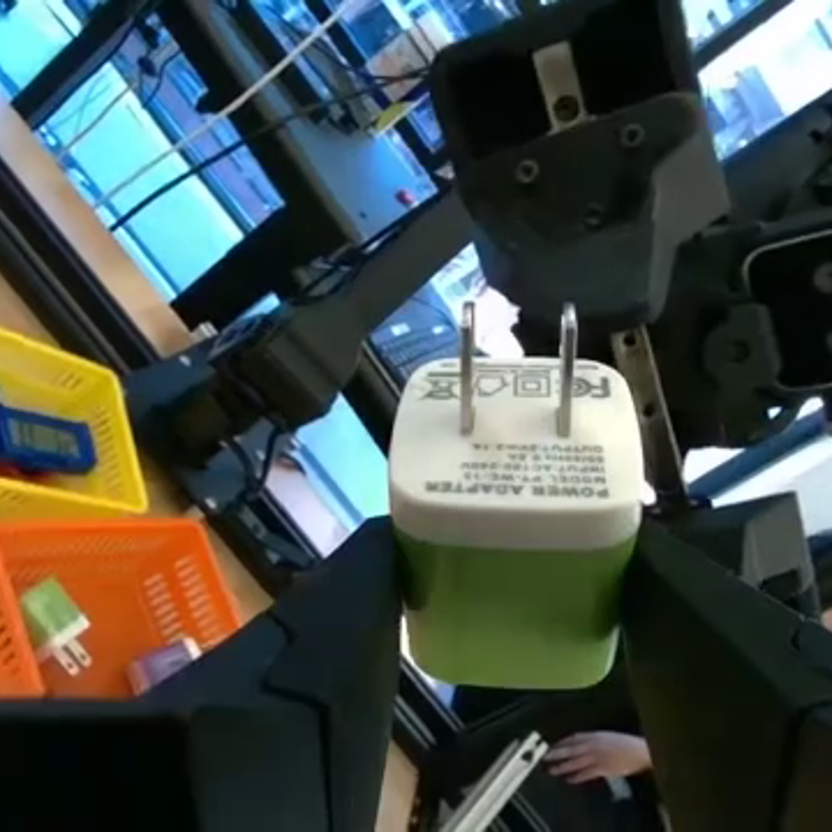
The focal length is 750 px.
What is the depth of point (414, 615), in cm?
10.2
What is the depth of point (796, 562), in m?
0.193
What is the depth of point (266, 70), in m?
0.945
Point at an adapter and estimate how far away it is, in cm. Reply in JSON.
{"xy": [518, 521], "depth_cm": 8.9}
